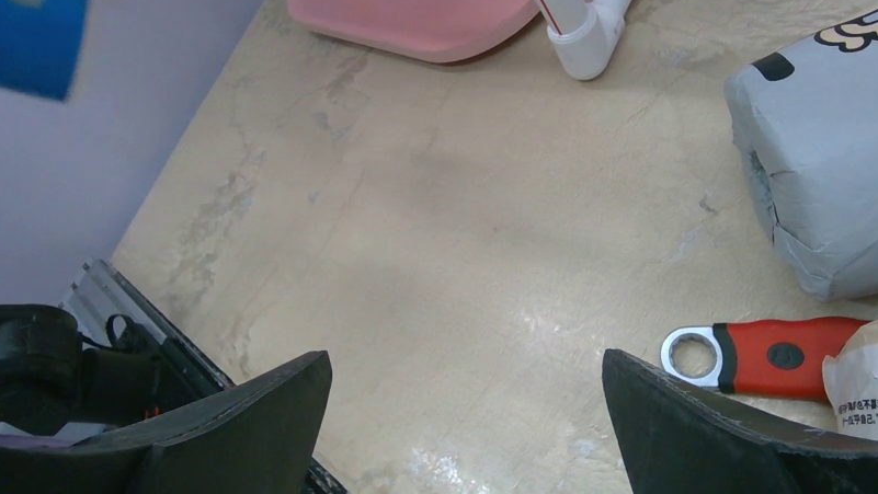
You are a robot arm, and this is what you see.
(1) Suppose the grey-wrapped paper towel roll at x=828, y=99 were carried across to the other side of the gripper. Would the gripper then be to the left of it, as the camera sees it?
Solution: No.
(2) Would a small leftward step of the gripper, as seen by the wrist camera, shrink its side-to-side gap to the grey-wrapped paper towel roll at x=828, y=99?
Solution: No.
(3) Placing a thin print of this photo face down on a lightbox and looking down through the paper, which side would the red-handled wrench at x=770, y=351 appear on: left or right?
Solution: Left.
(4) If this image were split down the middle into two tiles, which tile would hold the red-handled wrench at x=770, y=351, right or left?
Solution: Right.
